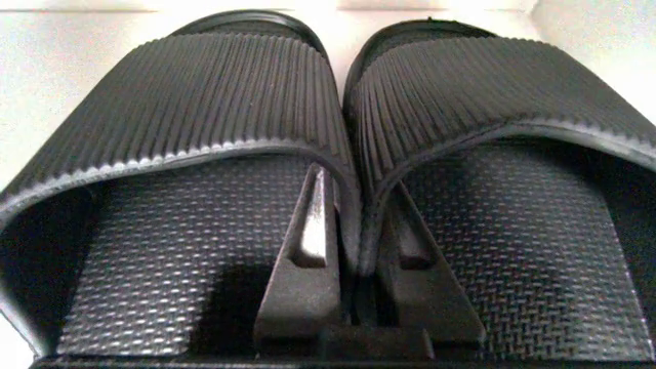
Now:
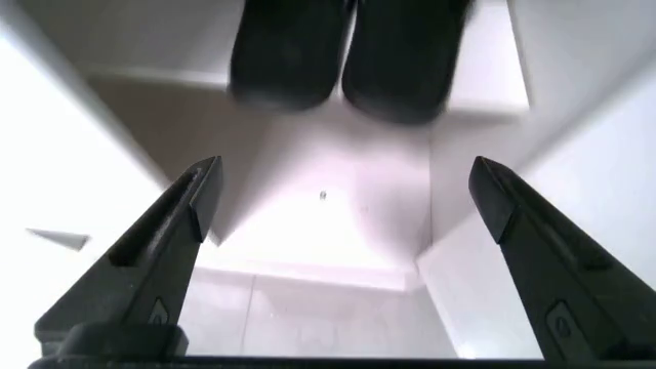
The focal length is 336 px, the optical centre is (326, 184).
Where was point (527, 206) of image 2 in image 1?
on the gripper
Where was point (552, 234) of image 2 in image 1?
on the gripper
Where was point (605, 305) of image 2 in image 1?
on the gripper
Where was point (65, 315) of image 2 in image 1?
on the gripper
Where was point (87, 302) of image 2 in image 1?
on the gripper
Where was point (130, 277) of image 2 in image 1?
on the gripper
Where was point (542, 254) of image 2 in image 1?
on the gripper
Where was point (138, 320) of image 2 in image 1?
on the gripper
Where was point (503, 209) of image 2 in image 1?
on the gripper
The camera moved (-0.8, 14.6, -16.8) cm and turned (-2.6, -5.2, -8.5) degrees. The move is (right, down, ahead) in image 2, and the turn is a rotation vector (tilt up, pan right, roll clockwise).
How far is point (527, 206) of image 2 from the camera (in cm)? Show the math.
Match in image 1: it moves with the camera, so can't triangulate
Estimated depth ≈ 9.3 cm
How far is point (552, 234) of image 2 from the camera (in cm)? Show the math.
Match in image 1: it moves with the camera, so can't triangulate
Estimated depth ≈ 8.4 cm
